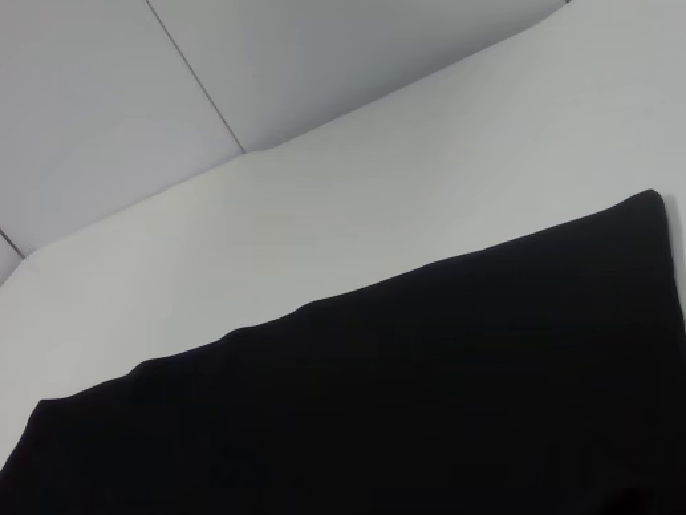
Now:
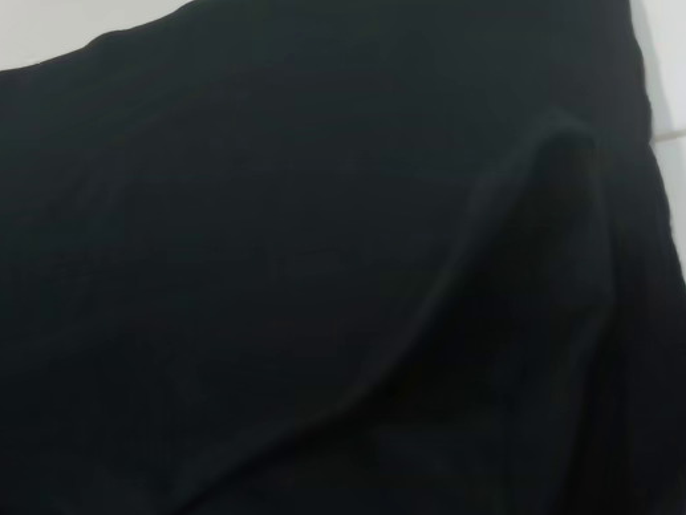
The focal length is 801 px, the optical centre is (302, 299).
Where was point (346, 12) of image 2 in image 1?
[439, 321]
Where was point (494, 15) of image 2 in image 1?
[568, 331]
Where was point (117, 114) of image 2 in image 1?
[245, 408]
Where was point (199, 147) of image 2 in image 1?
[316, 444]
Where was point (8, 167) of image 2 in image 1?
[153, 455]
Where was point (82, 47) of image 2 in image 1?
[216, 341]
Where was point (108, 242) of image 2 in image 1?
out of view
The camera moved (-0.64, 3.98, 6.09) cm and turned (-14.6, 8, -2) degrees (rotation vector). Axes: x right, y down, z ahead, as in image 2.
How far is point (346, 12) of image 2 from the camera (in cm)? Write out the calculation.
In image 1: (439, 321)
Lens distortion: small
Corrected for the turn = (439, 321) rotated by (14.6, -8, 2) degrees = (330, 117)
Disparity in y = 117 - 12 = 105 px
Pixels from centre = 117 - 299 = -182 px
Depth = (focal length · move down - pixels from centre · move ahead) / disparity = (801 · 3.98 - (-182) · 6.09) / 105 = (3187.98 - (-1108.38)) / 105 = 4296.36 / 105 = 40.9 cm
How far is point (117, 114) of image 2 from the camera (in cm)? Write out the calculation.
In image 1: (245, 408)
Lens distortion: small
Corrected for the turn = (245, 408) rotated by (14.6, -8, 2) degrees = (130, 198)
Disparity in y = 198 - 114 = 84 px
Pixels from centre = 198 - 299 = -101 px
Depth = (focal length · move down - pixels from centre · move ahead) / disparity = (801 · 3.98 - (-101) · 6.09) / 84 = (3187.98 - (-615.09)) / 84 = 3803.07 / 84 = 45.3 cm
